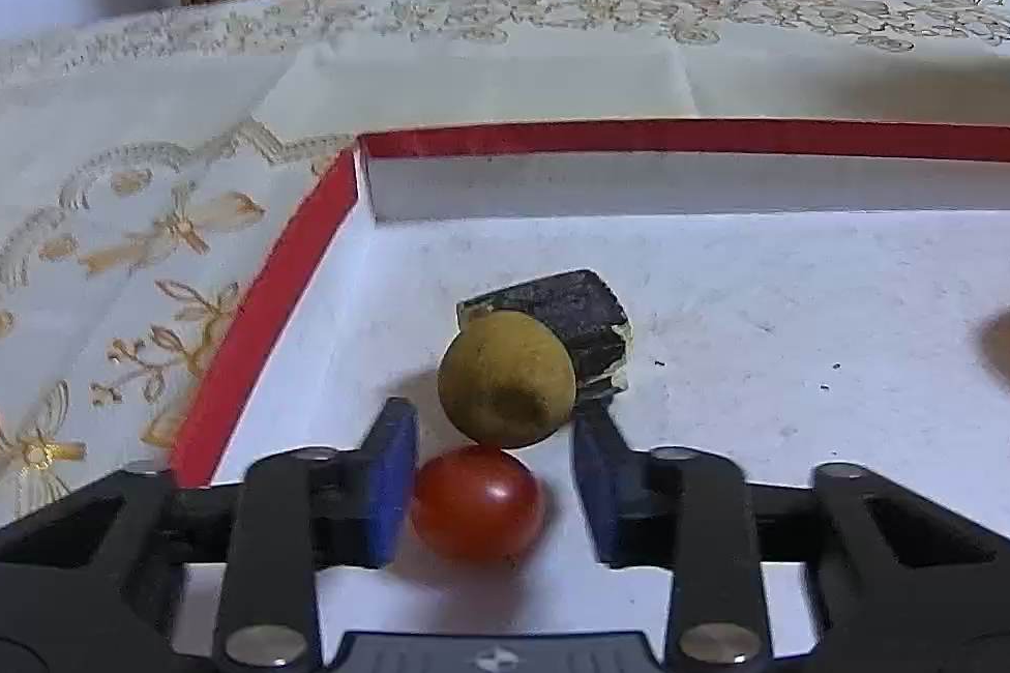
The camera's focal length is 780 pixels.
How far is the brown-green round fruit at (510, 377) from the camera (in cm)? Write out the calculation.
Real size ≈ 2.7 cm
Edge pixels: (476, 442), (540, 322)
Size in the image = √((540 − 476)² + (442 − 322)²) = 136 px
Distance from the camera = focal length × real size / size in the image = 780 × 2.7 / 136 = 15.5 cm
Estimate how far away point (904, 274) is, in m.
0.231
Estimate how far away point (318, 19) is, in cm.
50.4
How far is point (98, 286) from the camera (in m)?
0.264
